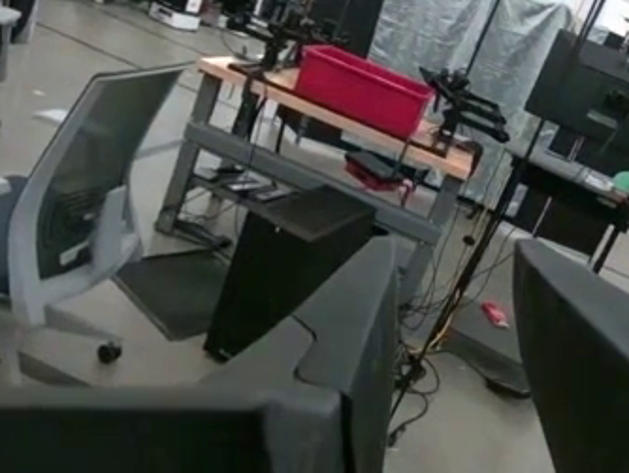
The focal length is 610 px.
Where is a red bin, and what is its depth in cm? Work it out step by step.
Position in the image: (360, 89)
Endpoints: (301, 64), (420, 116)
Span in the image = √((420 - 301)² + (116 - 64)²) = 130 px
Physical span ≈ 54.7 cm
Depth = focal length · physical span / span in the image = 610 · 54.7 / 130 = 256.7 cm
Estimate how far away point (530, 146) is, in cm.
261.3
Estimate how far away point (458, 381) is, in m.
2.574
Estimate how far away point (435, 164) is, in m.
2.538
